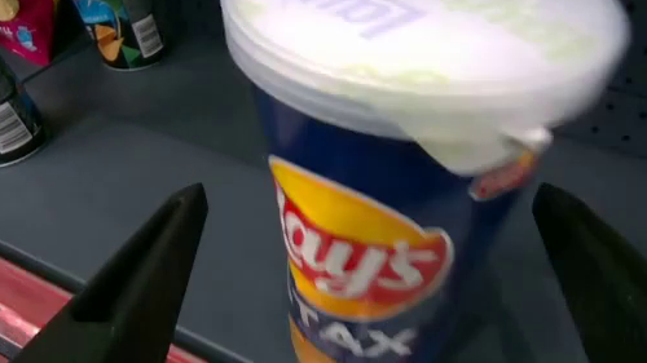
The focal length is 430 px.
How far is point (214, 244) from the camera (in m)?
0.296
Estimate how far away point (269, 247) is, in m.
0.297
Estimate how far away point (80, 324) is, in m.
0.078
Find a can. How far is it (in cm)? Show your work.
Location: (113, 1)
Endpoints: (87, 29), (152, 11)
Span in pixels = √((152 - 87)² + (29 - 11)²) = 67 px
Physical span ≈ 6.0 cm
Depth = focal length · physical span / span in pixels = 430 · 6.0 / 67 = 38.5 cm
